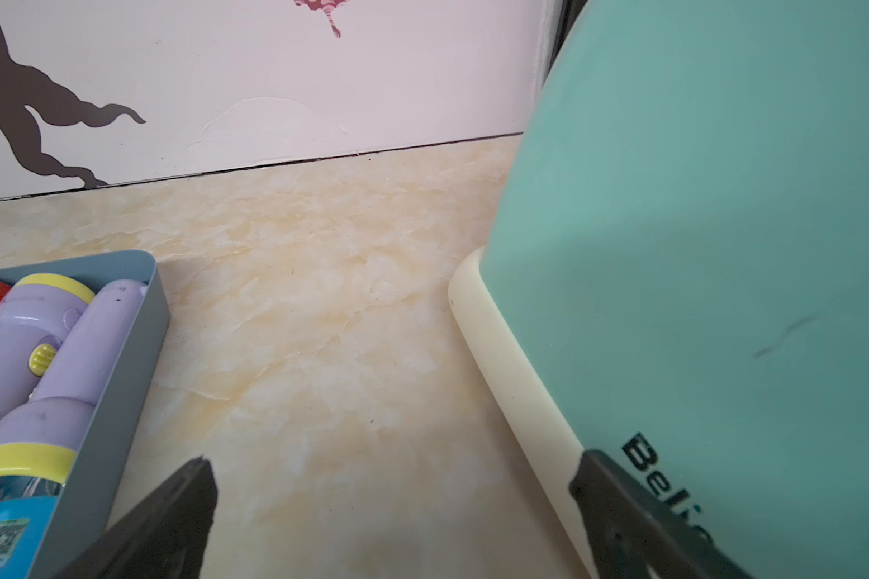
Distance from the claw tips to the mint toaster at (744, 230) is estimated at 4.0 inches.
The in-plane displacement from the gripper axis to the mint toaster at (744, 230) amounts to 3.2 inches to the right and 2.2 inches up.
